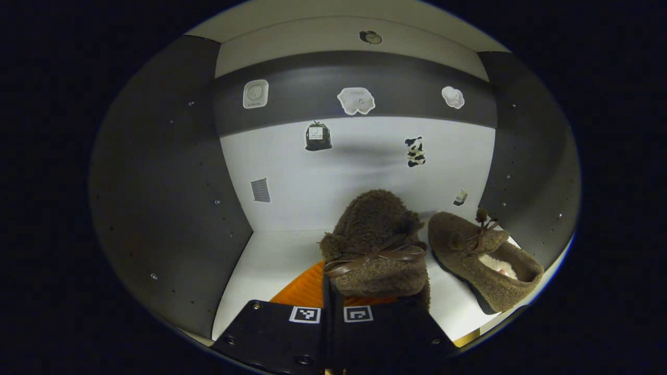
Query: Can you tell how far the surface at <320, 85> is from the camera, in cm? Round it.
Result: Estimated at 18 centimetres.
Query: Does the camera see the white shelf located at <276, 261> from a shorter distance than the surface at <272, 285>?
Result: nope
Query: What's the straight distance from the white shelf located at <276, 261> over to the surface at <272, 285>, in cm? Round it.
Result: Somewhere around 5 centimetres.
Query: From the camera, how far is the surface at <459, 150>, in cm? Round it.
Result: The camera is 22 centimetres from the surface at <459, 150>.
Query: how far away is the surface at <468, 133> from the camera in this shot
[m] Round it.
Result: Maybe 0.20 metres.
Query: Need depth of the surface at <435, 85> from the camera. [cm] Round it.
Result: About 17 centimetres.
